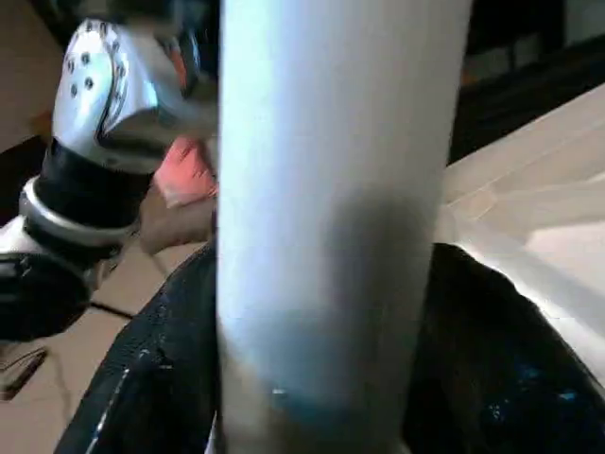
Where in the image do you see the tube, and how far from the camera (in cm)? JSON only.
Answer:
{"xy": [332, 188], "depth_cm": 6.0}

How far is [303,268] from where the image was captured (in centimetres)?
6.4

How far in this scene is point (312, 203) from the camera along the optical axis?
0.06 metres

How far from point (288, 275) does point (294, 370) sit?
0.02 metres

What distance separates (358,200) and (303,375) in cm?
3.5

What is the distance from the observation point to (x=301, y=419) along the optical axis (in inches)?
2.93

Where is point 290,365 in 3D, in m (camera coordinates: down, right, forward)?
(0.025, -0.002, 0.070)

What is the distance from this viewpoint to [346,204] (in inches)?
2.39

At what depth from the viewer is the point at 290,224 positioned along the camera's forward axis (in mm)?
62

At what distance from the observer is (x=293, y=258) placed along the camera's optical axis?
2.50 inches

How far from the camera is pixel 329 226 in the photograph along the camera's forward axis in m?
0.06

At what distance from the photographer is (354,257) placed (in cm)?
6.4

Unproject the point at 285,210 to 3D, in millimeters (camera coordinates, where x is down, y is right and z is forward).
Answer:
(-3, -3, 62)
